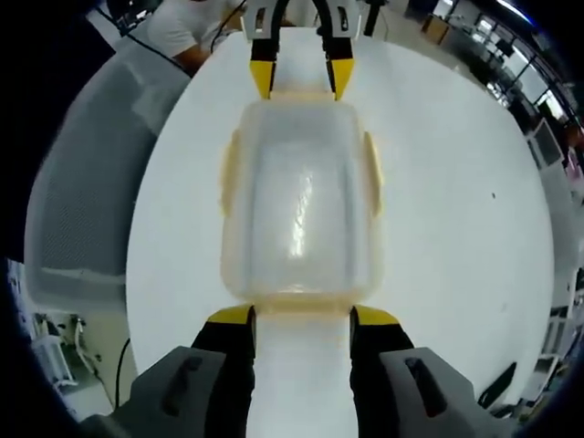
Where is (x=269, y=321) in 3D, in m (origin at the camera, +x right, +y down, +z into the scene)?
(-0.030, 0.099, 0.172)

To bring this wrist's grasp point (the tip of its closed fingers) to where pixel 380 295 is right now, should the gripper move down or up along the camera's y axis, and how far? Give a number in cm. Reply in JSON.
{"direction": "down", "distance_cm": 2.1}

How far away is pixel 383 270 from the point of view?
18.5cm

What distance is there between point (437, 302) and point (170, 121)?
46.6cm

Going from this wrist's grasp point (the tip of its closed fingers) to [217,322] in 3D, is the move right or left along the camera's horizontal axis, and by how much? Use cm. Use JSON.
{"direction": "left", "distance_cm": 5.2}

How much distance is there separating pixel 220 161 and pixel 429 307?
1.005 ft

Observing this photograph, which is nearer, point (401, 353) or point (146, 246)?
point (401, 353)

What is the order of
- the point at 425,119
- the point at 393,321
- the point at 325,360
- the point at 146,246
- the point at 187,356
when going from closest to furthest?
the point at 187,356 → the point at 393,321 → the point at 325,360 → the point at 146,246 → the point at 425,119

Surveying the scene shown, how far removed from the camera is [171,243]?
0.617 feet

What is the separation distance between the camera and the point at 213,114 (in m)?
0.23

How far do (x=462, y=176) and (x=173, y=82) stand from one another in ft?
1.80

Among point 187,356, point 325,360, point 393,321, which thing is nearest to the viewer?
point 187,356

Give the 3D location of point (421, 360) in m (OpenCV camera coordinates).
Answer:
(0.042, 0.049, 0.044)

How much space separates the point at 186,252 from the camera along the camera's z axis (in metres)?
0.19

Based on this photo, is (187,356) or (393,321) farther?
(393,321)

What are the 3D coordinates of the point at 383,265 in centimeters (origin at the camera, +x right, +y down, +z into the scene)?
(8.8, 4.5, 18.6)

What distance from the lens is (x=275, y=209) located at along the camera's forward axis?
0.596 feet

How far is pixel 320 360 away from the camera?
161 millimetres

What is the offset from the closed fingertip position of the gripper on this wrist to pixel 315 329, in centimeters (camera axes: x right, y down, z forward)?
(0.4, 5.2, 4.3)

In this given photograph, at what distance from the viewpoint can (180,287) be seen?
0.579 feet

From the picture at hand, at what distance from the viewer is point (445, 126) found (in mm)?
244

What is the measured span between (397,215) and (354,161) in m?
0.08

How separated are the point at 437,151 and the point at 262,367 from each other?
1.201 feet

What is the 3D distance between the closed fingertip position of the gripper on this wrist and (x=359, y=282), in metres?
0.06

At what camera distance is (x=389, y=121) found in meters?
0.23

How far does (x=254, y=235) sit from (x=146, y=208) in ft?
0.55

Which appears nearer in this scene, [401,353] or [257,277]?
[401,353]
